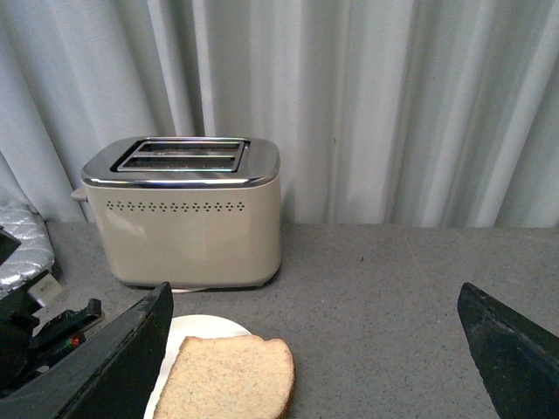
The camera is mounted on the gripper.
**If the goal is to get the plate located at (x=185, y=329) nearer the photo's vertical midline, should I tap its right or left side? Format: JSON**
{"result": "left"}

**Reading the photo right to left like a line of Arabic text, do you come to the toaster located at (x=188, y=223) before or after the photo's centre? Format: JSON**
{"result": "after"}

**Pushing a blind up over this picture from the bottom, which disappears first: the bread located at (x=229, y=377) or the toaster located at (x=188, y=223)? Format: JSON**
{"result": "the bread"}

